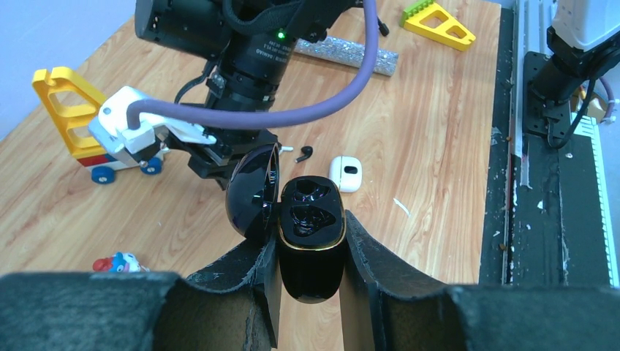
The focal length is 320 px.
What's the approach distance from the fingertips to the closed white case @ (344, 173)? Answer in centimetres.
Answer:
19.6 centimetres
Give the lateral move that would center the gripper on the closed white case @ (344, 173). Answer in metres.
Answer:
right: 0.040 metres
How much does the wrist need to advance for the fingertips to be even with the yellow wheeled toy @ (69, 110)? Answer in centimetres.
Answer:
19.8 centimetres
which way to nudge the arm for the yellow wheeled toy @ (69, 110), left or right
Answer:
left
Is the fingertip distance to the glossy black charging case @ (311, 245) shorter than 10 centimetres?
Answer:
yes
